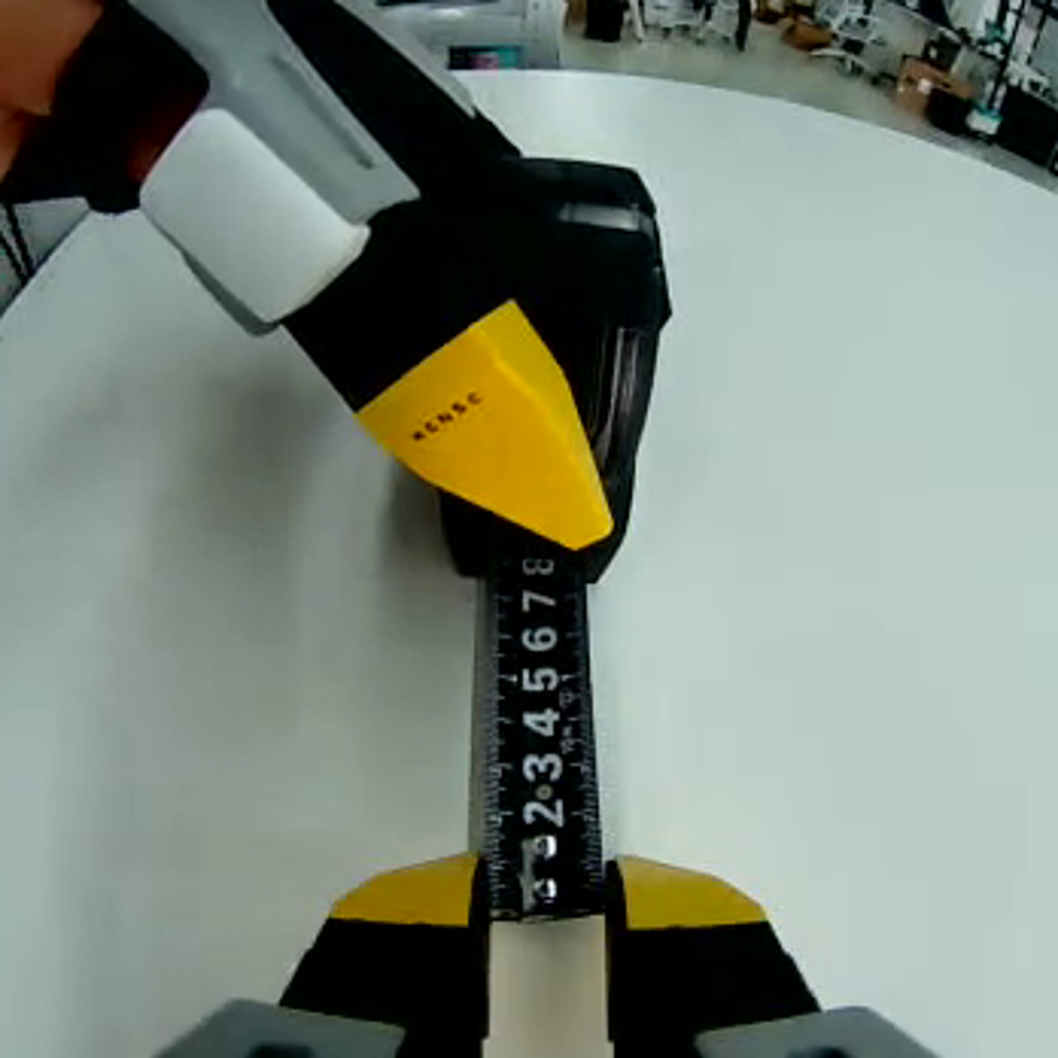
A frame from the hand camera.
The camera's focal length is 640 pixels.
narrower than 10 millimeters, the tape measure @ (536, 700)?
No.
Distance of the tape measure @ (536, 700) from the lens in mm? A rough figure will do. Leave out the unit.
127
